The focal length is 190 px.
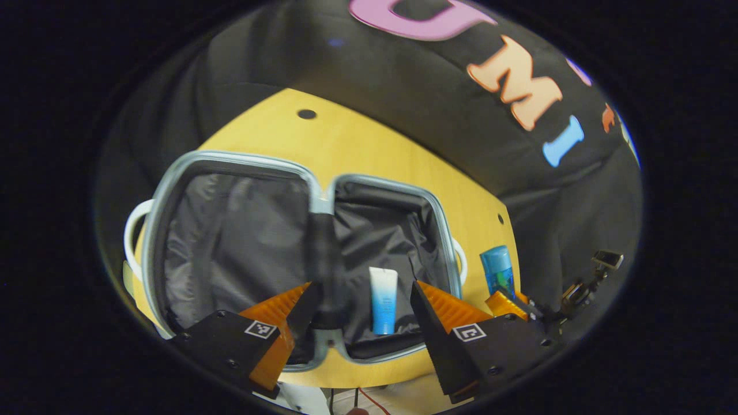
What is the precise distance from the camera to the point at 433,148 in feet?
1.84

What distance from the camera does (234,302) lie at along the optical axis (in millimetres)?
140

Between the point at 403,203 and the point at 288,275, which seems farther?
the point at 403,203

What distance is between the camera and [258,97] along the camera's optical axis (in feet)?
1.41

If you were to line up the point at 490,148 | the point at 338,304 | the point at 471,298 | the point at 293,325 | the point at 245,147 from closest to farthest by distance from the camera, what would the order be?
the point at 293,325, the point at 338,304, the point at 245,147, the point at 471,298, the point at 490,148

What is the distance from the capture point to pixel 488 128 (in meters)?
0.43

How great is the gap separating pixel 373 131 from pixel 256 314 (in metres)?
0.54

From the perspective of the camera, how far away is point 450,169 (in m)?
0.61

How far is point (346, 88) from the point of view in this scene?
0.42m

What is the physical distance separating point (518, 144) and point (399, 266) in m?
0.60

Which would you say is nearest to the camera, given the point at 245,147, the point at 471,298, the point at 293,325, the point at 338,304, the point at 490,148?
the point at 293,325

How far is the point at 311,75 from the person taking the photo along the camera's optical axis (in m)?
0.38

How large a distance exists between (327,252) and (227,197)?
0.16 meters

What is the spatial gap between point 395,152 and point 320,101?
0.982 ft

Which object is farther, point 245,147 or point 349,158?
point 349,158

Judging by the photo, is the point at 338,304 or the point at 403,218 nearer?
the point at 338,304

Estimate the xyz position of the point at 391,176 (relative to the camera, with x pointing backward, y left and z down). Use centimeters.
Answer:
(-43.4, -5.5, -9.2)

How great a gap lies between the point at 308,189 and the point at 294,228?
64 millimetres

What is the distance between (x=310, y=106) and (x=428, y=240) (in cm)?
50.0

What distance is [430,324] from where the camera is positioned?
8.3 cm

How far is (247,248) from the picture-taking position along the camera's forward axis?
182 millimetres

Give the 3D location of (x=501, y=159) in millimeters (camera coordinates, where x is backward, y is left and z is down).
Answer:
(-517, -478, -209)

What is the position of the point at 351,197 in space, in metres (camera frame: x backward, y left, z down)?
(-0.295, 0.028, -0.024)
